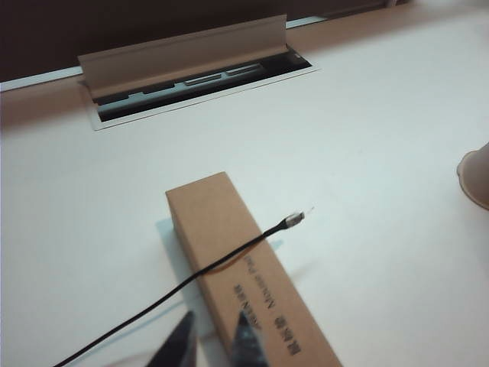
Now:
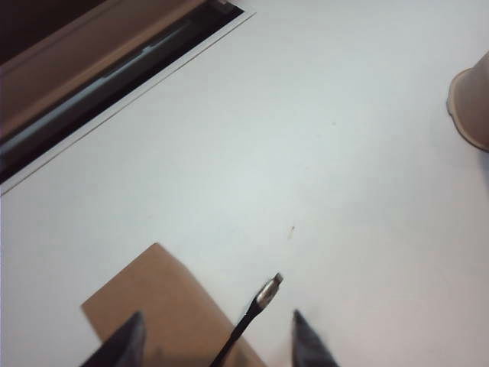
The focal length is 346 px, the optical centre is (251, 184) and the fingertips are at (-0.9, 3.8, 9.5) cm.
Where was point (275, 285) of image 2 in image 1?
[299, 217]
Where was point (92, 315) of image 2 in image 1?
[170, 198]
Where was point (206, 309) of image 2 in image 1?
[249, 216]
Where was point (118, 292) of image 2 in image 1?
[194, 191]
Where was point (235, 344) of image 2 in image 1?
[264, 240]
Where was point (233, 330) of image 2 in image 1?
[264, 232]
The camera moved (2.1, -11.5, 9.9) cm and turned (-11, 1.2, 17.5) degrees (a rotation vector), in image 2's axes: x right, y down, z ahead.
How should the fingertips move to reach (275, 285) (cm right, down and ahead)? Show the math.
Same point in image 1: (299, 217)
Lens distortion: small
With the camera's turn undone = (299, 217) rotated by (11, -1.2, -17.5) degrees = (290, 136)
Parallax in y = 136 - 285 = -149 px
Pixels from centre = 136 - 184 = -48 px
Depth = (focal length * move down - pixels from centre * move ahead) / parallax = (346 * (-11.5) - (-48) * 9.9) / (-149) = (-3979 - (-475.2)) / (-149) = -3503.8 / (-149) = 23.5 cm
Right of the camera = (x - centre x) * depth / focal length = (275 - 251) * 23.5 / 346 = 1.6 cm
Down from the camera = (y - centre y) * depth / focal length = (285 - 184) * 23.5 / 346 = 6.9 cm
From the fingertips = (right, down, depth) - fingertips = (1.6, 6.9, 23.5) - (-0.9, 3.8, 9.5) = (2.5, 3.1, 14.0) cm
If I closed now, would that point be between the fingertips? no
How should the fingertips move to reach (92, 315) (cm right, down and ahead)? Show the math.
Same point in image 1: (170, 198)
Lens distortion: small
With the camera's turn undone = (170, 198) rotated by (11, -1.2, -17.5) degrees = (160, 157)
Parallax in y = 157 - 315 = -158 px
Pixels from centre = 157 - 184 = -27 px
Depth = (focal length * move down - pixels from centre * move ahead) / parallax = (346 * (-11.5) - (-27) * 9.9) / (-158) = (-3979 - (-267.3)) / (-158) = -3711.7 / (-158) = 23.5 cm
Right of the camera = (x - centre x) * depth / focal length = (92 - 251) * 23.5 / 346 = -10.8 cm
Down from the camera = (y - centre y) * depth / focal length = (315 - 184) * 23.5 / 346 = 8.9 cm
From the fingertips = (right, down, depth) - fingertips = (-10.8, 8.9, 23.5) - (-0.9, 3.8, 9.5) = (-9.9, 5.1, 14.0) cm
If I closed now, would that point be between the fingertips? no
